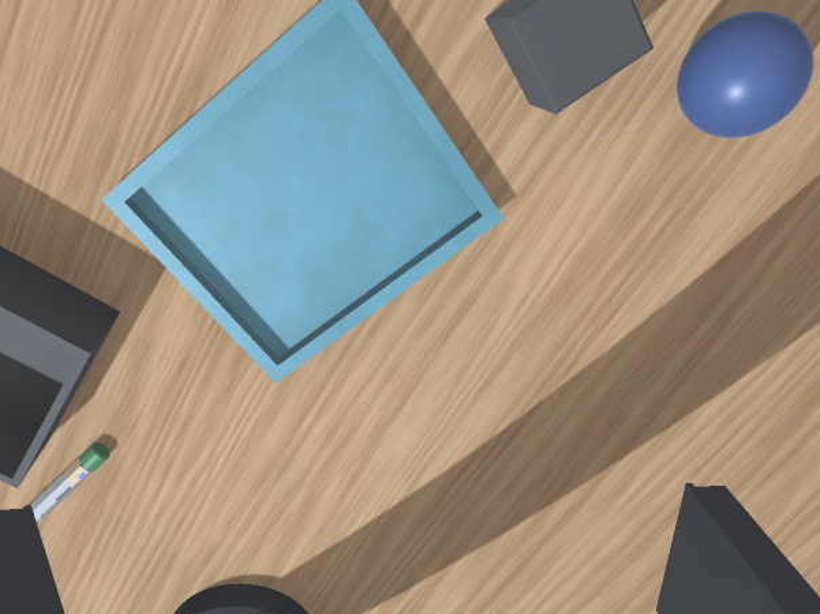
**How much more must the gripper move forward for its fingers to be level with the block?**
approximately 6.9in

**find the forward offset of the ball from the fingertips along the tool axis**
approximately 6.8in

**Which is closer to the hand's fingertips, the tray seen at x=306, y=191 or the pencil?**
the tray

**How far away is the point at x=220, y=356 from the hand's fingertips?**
approximately 9.1in

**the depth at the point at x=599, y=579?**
approximately 15.3in

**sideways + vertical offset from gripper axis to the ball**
right: 5.3in, up: 2.2in

